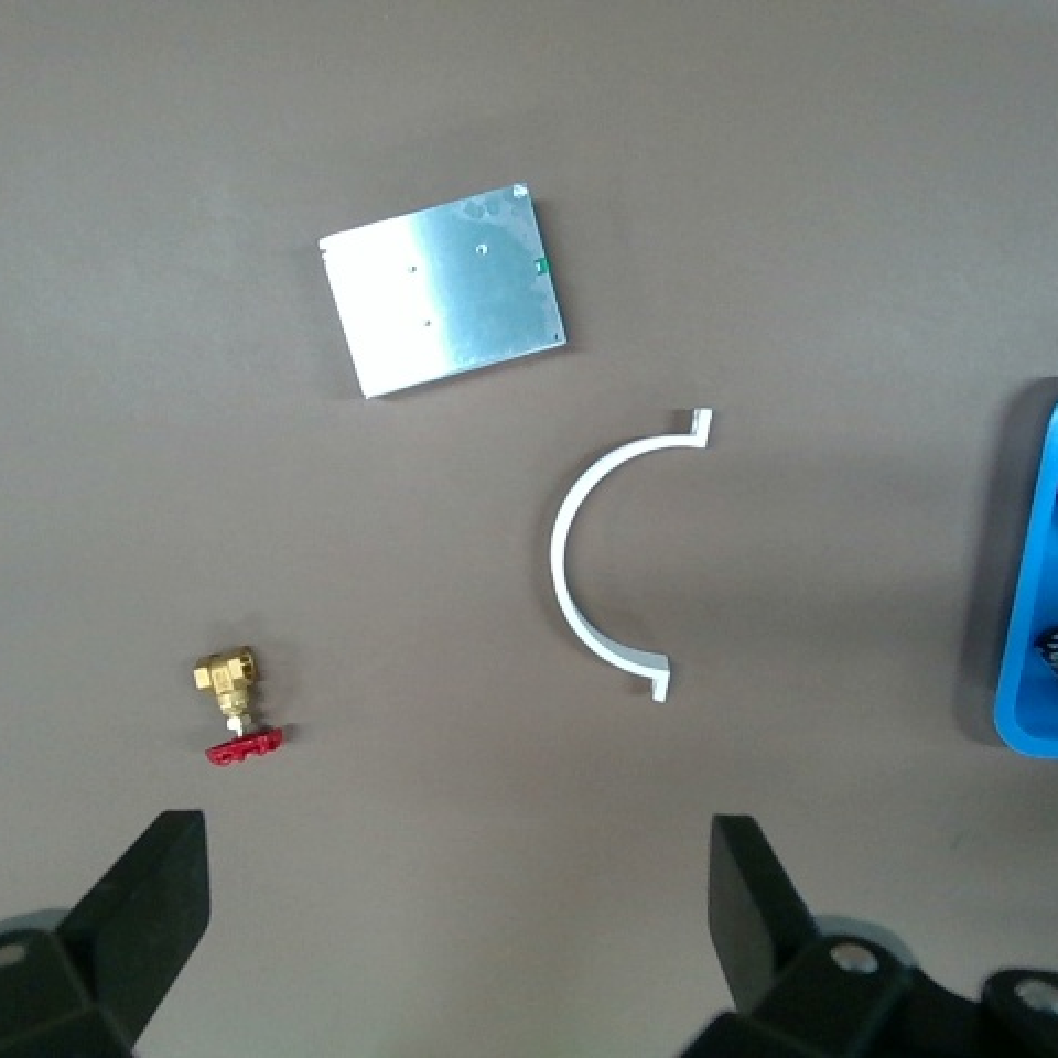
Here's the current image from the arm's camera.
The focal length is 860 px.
Find the distance between the silver metal plate seen at (448, 320) and the red handle seen at (247, 748). Report lengths in inches. No need to be exact.
12

Does the silver metal plate have a width larger than 2 inches? Reply YES or NO.
YES

